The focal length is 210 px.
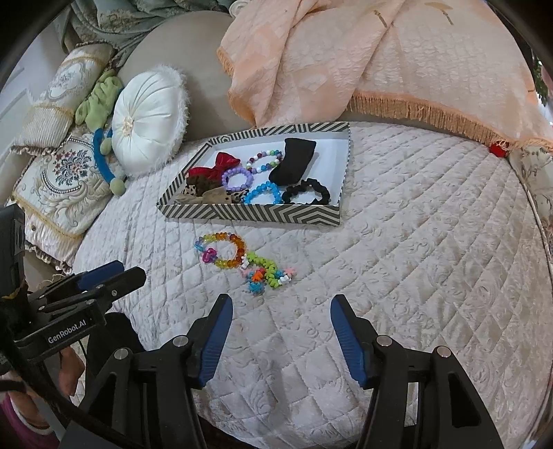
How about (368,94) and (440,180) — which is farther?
(368,94)

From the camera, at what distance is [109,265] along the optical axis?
176 millimetres

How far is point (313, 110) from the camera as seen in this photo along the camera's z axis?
406 millimetres

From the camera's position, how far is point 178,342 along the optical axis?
2.90 inches

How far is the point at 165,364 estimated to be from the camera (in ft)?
0.20

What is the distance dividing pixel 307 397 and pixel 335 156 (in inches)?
13.78

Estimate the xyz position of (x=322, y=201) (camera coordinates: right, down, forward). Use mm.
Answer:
(57, -56, 267)

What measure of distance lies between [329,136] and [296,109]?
13.1 centimetres

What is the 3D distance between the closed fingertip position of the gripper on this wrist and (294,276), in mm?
102

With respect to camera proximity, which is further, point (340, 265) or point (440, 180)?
point (440, 180)

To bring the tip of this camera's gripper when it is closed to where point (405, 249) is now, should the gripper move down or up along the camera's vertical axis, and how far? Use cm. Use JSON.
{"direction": "up", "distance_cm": 3.2}

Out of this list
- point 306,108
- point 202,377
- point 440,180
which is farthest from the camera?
point 306,108

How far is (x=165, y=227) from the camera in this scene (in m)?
0.36

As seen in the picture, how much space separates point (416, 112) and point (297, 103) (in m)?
0.27

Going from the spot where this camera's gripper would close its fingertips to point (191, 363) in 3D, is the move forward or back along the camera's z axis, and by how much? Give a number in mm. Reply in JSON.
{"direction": "back", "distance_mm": 63}

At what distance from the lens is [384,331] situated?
0.556 ft

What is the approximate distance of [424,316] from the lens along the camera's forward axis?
0.16 m

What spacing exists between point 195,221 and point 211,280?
13.3 centimetres

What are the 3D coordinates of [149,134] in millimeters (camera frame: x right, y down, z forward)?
(-374, -323, 474)

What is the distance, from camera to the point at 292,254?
0.25 meters

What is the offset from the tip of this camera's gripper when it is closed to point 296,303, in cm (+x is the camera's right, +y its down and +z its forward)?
(1.8, 2.2, 8.2)

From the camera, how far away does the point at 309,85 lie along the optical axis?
0.37 metres

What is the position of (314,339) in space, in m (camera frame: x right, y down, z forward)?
(0.034, 0.088, 0.184)

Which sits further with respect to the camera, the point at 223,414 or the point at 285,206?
the point at 285,206

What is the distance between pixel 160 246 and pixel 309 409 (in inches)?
12.93

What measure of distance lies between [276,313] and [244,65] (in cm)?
52.1

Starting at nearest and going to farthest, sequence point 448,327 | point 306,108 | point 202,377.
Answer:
1. point 202,377
2. point 448,327
3. point 306,108
